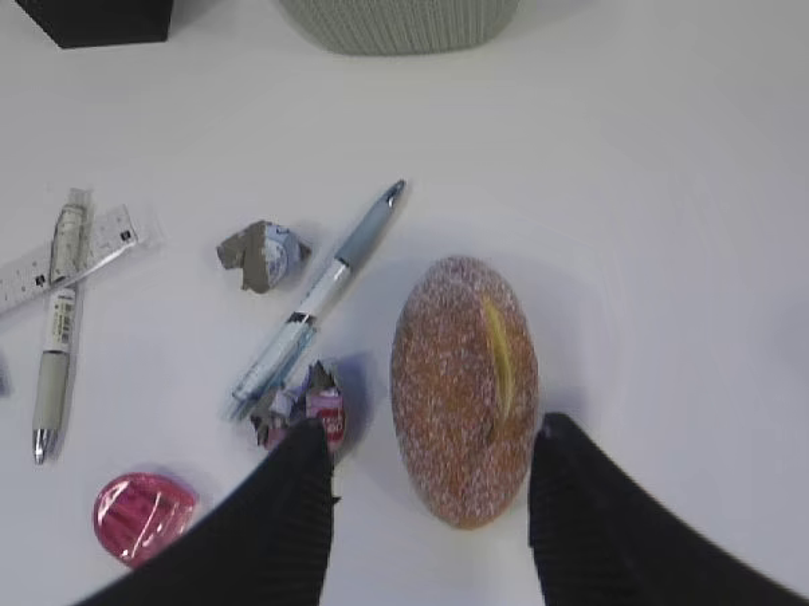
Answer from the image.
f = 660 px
I'd like to know the vertical offset, gripper frame, from my fingers' line to the pen holder at (365, 27).
A: down: 5.8 cm B: up: 5.8 cm
=> B: up: 5.8 cm
my fingertips and the blue-grey pen at (273, 368), less than 10 cm apart?
A: Yes B: No
=> B: No
In the left-right direction, how far is the pen holder at (365, 27) from the fingers?
A: left: 2.6 cm B: right: 2.6 cm
=> A: left: 2.6 cm
How far from the camera would you say the pen holder at (365, 27) is?
A: 101.3 cm B: 35.1 cm C: 20.7 cm D: 59.6 cm
=> B: 35.1 cm
